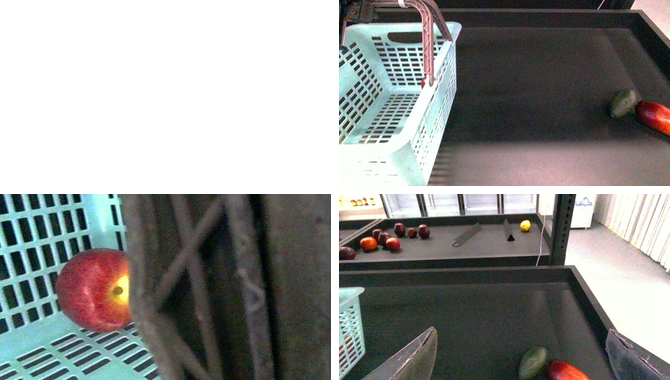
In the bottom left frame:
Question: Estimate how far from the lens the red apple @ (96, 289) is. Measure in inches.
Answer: 10

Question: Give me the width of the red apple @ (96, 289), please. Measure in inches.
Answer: 2

